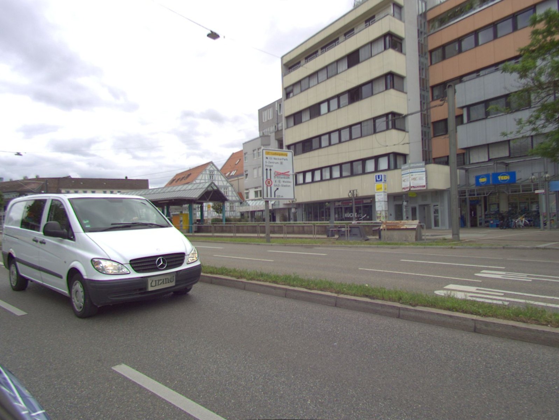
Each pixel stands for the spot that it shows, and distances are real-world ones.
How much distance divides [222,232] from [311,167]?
584 inches

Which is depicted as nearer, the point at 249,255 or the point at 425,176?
the point at 249,255

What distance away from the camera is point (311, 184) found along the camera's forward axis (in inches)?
1671

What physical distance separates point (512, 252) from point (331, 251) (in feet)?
24.2

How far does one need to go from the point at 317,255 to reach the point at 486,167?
2385 cm

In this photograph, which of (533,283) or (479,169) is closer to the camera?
(533,283)

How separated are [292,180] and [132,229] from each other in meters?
15.4

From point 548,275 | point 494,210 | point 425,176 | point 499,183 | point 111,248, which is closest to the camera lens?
point 111,248

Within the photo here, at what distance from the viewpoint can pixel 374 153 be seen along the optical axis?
3466 cm

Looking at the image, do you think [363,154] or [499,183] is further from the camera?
[363,154]

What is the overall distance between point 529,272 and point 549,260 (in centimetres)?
395

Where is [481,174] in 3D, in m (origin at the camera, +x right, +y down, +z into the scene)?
(17.99, -3.03, 30.63)

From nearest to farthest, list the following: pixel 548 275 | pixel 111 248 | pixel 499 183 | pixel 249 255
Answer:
pixel 111 248, pixel 548 275, pixel 249 255, pixel 499 183

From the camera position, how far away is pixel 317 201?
41.6m

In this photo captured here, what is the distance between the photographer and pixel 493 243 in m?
16.2

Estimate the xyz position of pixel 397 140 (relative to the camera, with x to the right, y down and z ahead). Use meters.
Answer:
(11.31, -6.46, 33.28)

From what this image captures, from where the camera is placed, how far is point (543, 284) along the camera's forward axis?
7.18 metres

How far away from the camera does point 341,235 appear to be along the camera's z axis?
21.2 metres

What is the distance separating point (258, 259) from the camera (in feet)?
40.1

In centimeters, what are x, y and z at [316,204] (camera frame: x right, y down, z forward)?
(478, -70, 4539)

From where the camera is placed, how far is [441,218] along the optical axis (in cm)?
3145

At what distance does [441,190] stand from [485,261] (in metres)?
21.5

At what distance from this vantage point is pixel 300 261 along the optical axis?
37.9 ft
